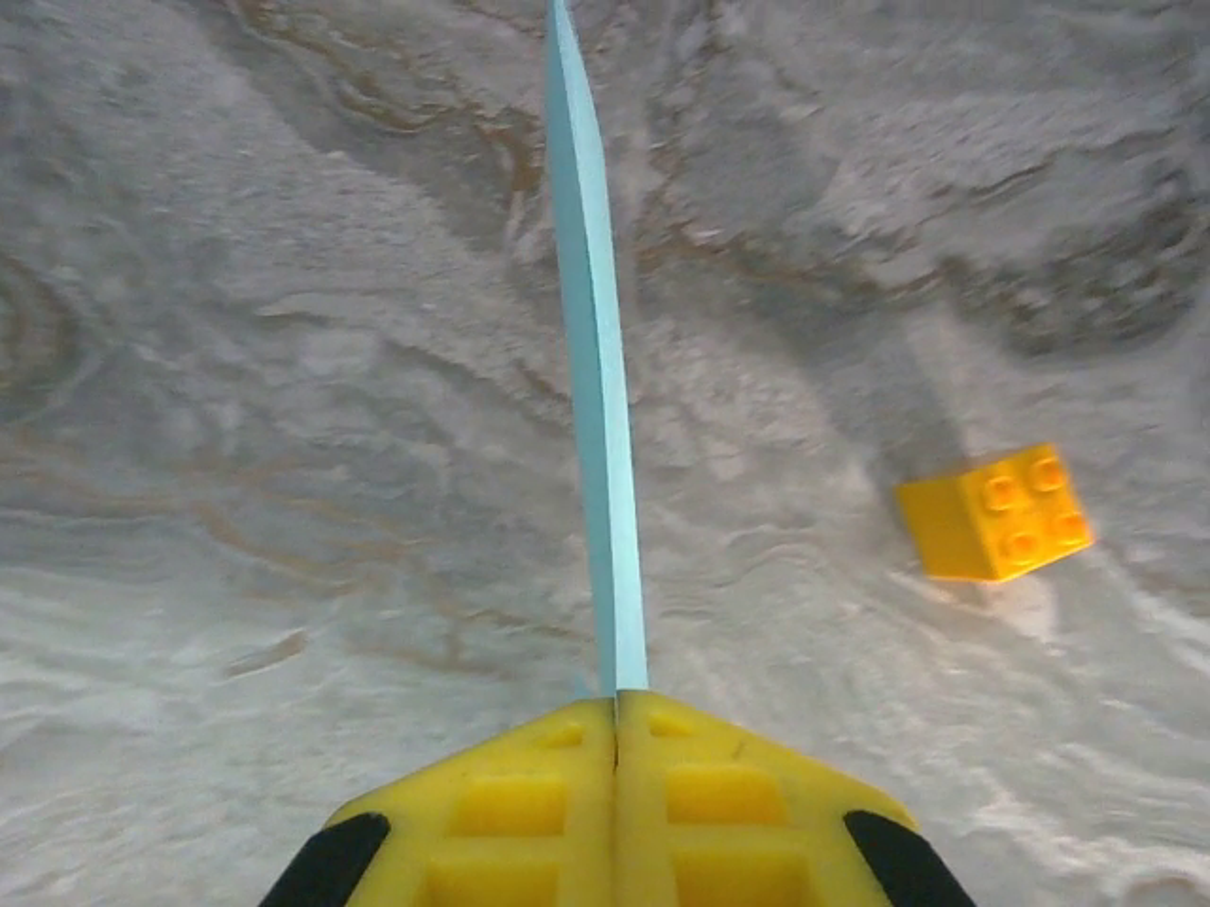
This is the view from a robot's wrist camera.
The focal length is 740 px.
Prompt: I'd like to know the width of the orange brick located at (993, 513). Report lengths in mm. Just the number.
Response: 33

Prompt: Guess how far the orange brick located at (993, 513) is from the lens. Report lengths in mm. Just the number.
Response: 206

Prompt: Along its longest axis, how long is the orange brick located at (993, 513)? Report lengths in mm. Just the number.
Response: 48

Prompt: Looking at this photo, what's the depth of the table located at (229, 418)? Report lengths in mm. Just the number.
Response: 221

